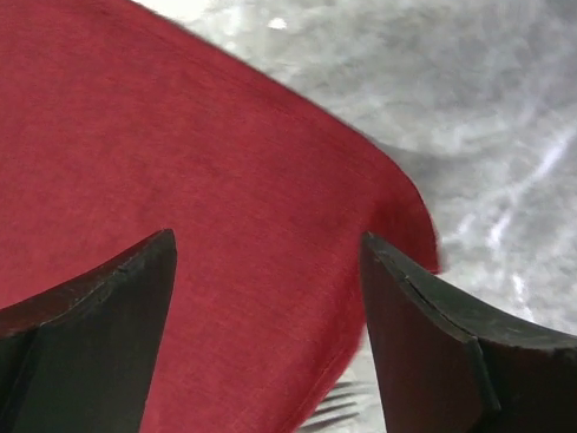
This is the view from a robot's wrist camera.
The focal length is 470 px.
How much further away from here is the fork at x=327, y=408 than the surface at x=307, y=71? 9.3 cm.
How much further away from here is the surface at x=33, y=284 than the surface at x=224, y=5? 7.6 cm.
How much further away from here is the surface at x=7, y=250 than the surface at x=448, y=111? 5.2 cm.
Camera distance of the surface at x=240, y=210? 22.5 cm.
